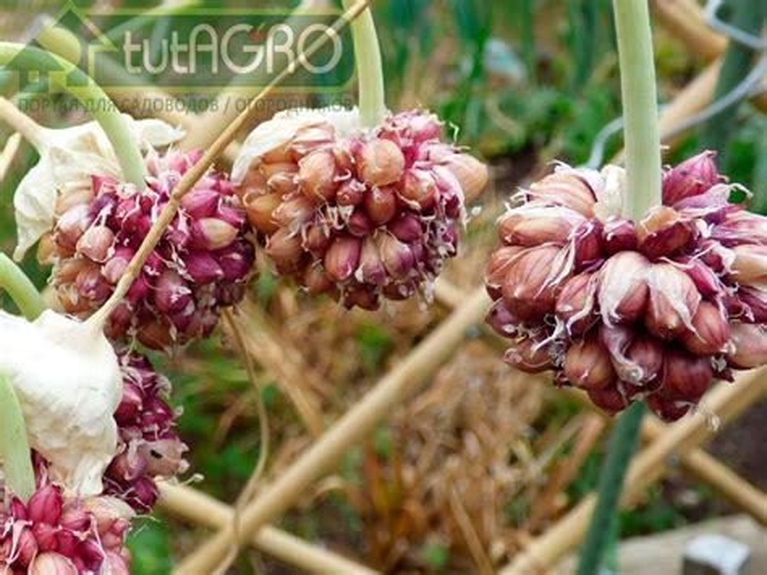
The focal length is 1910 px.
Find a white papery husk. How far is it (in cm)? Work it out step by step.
Position in the image: (73, 170)
Edge pixels: (16, 212), (161, 120)
Apparent span = √((161 − 16)² + (212 − 120)²) = 172 px
True span ≈ 3.7 cm
Depth = focal length × true span ÷ apparent span = 1910 × 3.7 ÷ 172 = 41.1 cm
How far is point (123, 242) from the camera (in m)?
0.401
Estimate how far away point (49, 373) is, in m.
0.354
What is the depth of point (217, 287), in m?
0.414
